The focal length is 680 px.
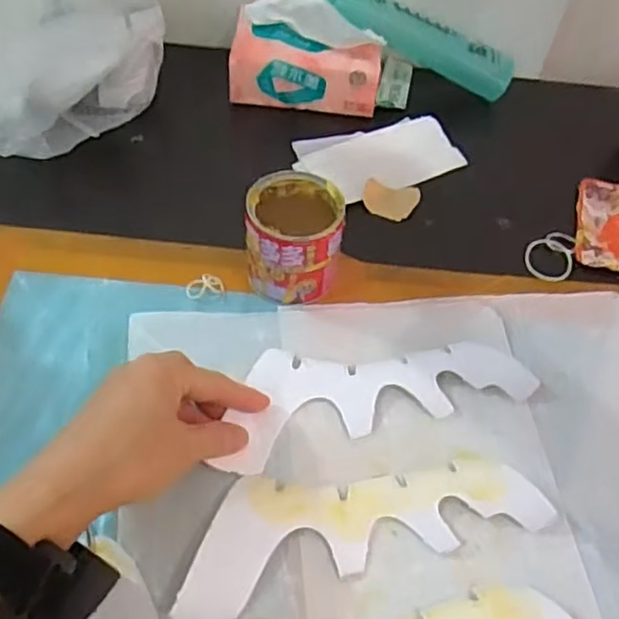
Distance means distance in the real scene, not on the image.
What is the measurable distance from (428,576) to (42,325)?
0.292 m

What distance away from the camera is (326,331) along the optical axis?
18.29 inches

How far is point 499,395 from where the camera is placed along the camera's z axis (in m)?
0.442

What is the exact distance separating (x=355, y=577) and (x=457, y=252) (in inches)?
10.53

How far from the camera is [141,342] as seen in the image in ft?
1.453

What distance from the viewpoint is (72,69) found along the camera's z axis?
519 mm

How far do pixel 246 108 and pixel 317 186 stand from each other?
0.604 ft

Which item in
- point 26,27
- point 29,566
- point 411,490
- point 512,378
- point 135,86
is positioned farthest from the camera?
point 135,86

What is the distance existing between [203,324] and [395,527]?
0.183 meters

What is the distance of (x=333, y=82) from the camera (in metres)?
0.591

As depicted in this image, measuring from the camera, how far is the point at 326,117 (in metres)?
0.614

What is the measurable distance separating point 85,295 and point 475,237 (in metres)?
0.301

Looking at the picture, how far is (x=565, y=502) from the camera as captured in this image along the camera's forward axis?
40.3 cm

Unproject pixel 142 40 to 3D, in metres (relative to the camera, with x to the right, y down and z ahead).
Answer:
(-0.136, -0.219, 0.553)

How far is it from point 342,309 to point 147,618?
23.3 cm

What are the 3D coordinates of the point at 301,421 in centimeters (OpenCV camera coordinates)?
(-0.5, 7.0, 42.4)

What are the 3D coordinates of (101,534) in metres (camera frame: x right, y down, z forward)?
(-0.115, 0.124, 0.371)

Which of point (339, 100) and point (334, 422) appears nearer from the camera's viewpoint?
point (334, 422)

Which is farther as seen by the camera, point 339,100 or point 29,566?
point 339,100

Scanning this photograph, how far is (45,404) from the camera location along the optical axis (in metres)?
0.418

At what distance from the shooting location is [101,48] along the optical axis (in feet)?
1.737

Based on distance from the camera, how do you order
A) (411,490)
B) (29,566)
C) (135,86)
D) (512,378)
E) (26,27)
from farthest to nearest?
(135,86) → (26,27) → (512,378) → (411,490) → (29,566)

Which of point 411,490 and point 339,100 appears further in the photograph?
point 339,100
